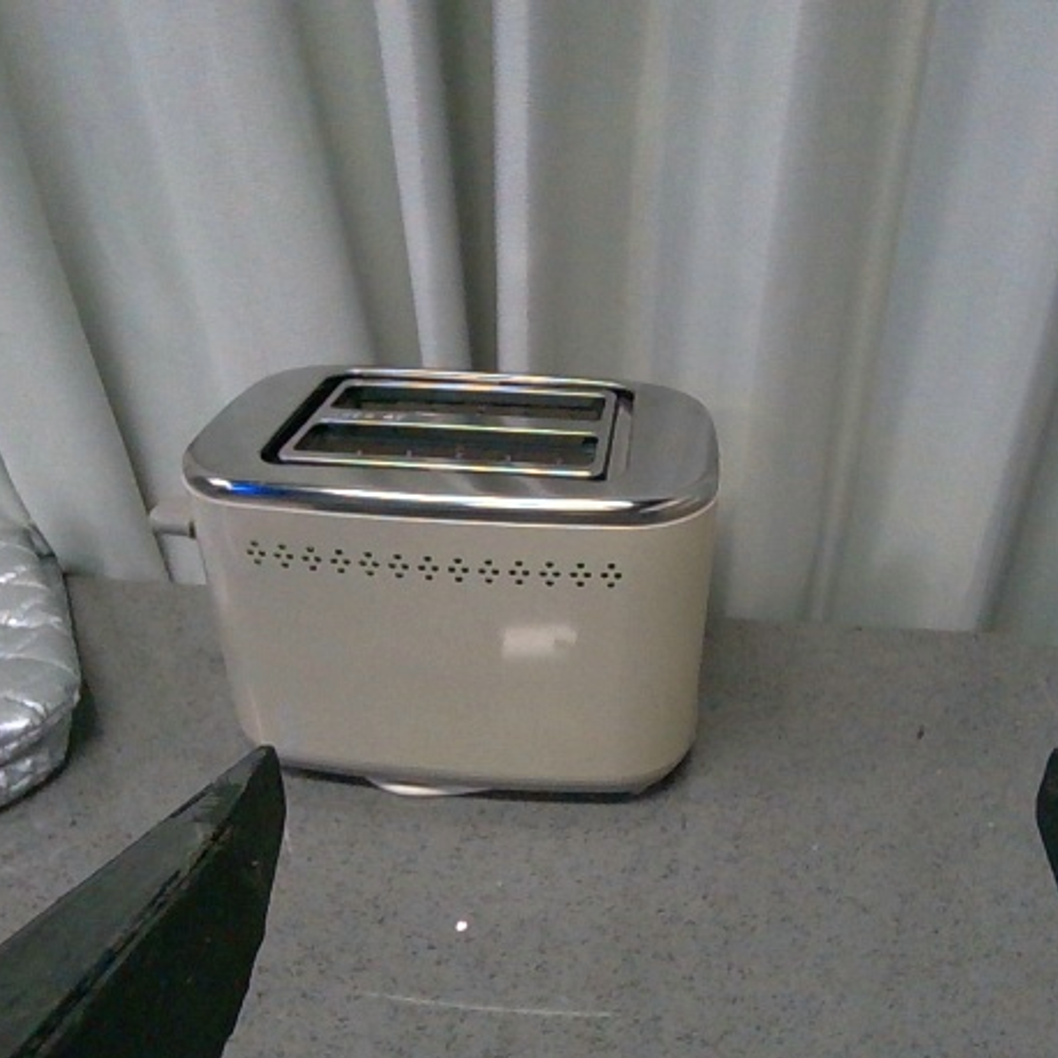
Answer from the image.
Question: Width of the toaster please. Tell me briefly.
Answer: Somewhere near 0.231 m.

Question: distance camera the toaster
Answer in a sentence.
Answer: Its depth is about 0.399 m.

